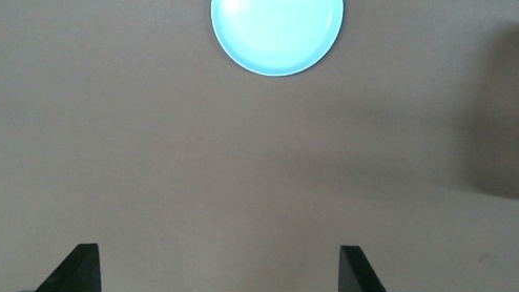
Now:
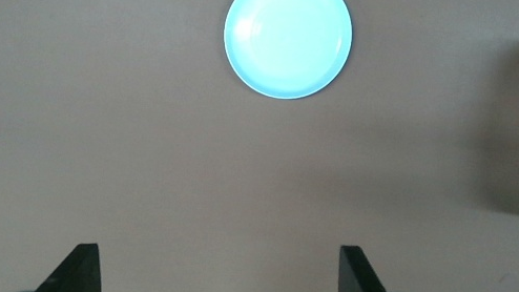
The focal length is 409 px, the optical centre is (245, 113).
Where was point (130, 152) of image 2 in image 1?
[113, 129]
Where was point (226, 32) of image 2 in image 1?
[213, 5]
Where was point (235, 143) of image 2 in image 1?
[221, 120]
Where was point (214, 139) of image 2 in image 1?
[200, 116]
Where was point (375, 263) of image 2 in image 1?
[359, 242]
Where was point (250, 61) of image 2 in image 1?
[238, 36]
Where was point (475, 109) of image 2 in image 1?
[464, 90]
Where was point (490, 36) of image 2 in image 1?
[483, 16]
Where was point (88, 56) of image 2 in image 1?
[68, 27]
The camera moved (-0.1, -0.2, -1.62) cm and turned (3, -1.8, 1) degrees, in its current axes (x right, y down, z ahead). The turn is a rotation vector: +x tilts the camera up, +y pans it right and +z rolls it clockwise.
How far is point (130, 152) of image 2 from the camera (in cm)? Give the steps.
Same point in image 1: (113, 129)
Lens distortion: small
With the camera's turn undone = (113, 129) rotated by (-3, 1.8, -1) degrees = (127, 152)
Parallax in x = 127 - 130 = -3 px, too small to triangulate
Estimated depth ≈ 66.2 cm
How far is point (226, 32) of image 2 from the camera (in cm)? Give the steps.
Same point in image 1: (213, 5)
Lens distortion: small
With the camera's turn undone = (213, 5) rotated by (-3, 1.8, -1) degrees = (225, 28)
Parallax in y = 28 - 32 = -4 px, too small to triangulate
Estimated depth ≈ 60.4 cm
